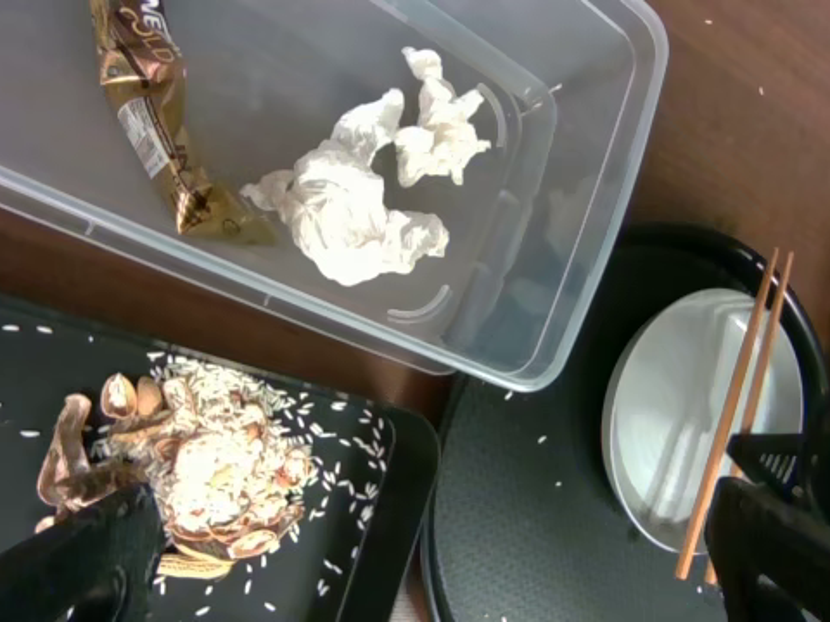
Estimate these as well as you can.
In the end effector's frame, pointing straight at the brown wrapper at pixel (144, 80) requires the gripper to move up.
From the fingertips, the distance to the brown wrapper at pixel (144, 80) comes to 226 mm.
